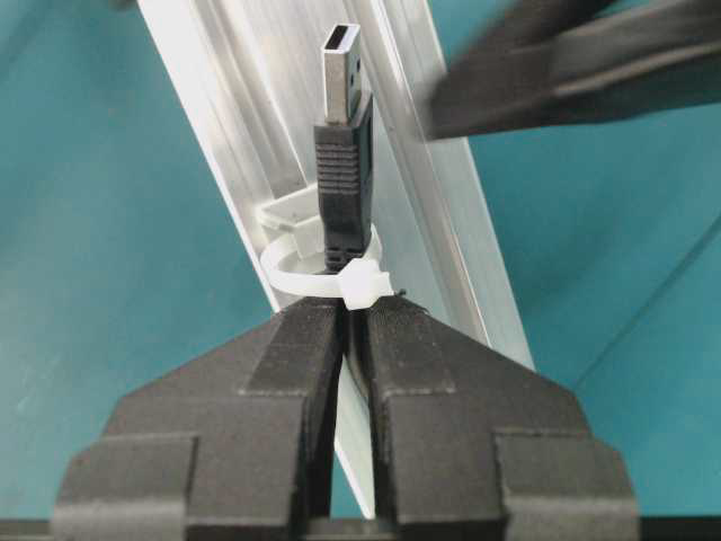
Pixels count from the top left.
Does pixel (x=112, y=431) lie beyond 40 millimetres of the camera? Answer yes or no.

Yes

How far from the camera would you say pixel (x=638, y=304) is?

23.3 centimetres

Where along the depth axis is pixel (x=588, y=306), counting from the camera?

22.9 centimetres

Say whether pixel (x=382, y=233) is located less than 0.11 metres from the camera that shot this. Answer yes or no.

No

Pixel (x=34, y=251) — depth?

18.6 centimetres

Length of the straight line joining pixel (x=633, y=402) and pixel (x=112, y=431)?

20.4 centimetres

